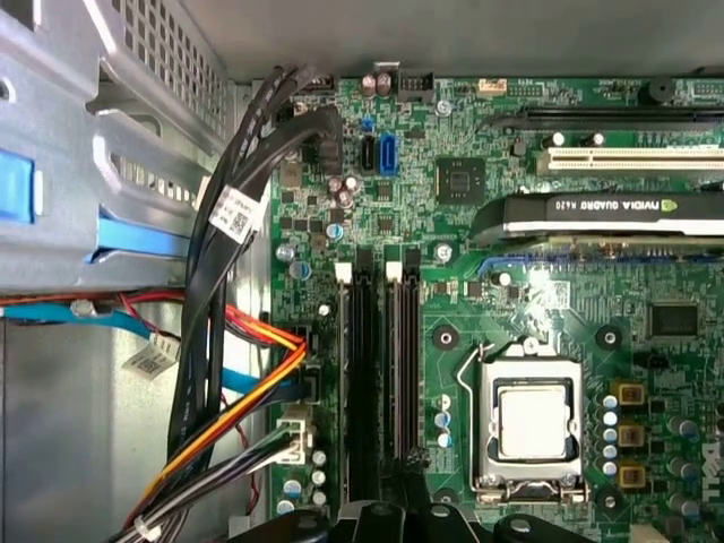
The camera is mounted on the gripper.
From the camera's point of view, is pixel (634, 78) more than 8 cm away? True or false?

True.

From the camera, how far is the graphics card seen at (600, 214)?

13.4 cm or so.

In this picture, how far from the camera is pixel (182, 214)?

15.4 cm, roughly.

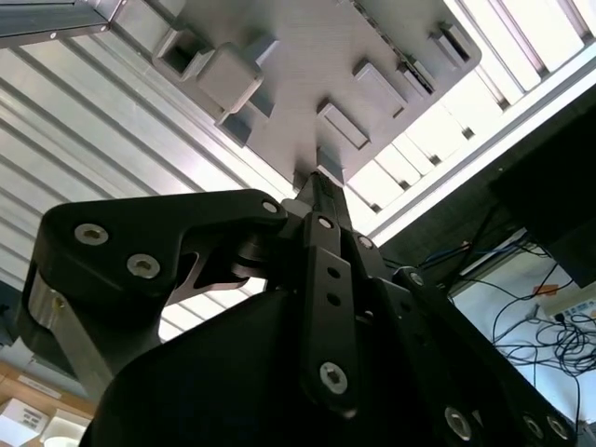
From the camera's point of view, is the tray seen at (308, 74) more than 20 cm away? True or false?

True.

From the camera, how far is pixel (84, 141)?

38.0 cm or so.

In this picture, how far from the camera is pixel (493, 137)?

36.3 cm, roughly.

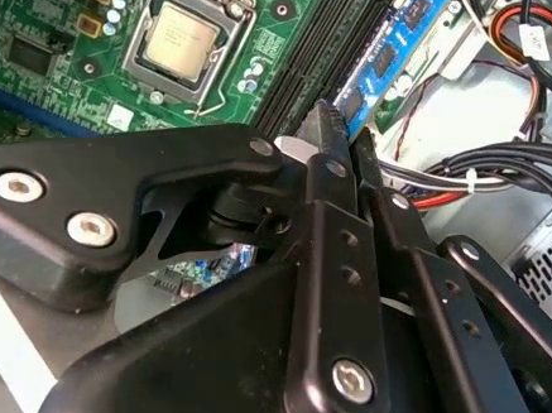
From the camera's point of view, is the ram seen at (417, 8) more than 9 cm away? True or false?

True.

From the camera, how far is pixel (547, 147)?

21.6 cm or so.

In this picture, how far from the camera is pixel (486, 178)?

23.2 cm, roughly.

